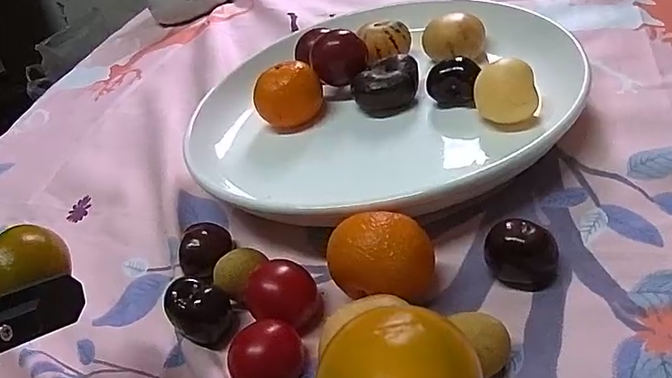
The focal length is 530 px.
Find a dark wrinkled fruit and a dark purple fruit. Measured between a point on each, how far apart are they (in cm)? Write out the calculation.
Dark wrinkled fruit: pixel (522, 249), depth ≈ 21.3 cm
Dark purple fruit: pixel (389, 87), depth ≈ 31.8 cm
Gap across the image ≈ 11.9 cm
Depth gap = 31.8 − 21.3 = 10.5 cm
Distance = √(gap across the image² + depth gap²) = √(11.9² + 10.5²) = 15.9 cm
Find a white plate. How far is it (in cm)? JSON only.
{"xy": [421, 160], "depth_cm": 29.1}
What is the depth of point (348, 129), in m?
0.328
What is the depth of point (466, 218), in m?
0.260
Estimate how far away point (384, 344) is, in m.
0.111
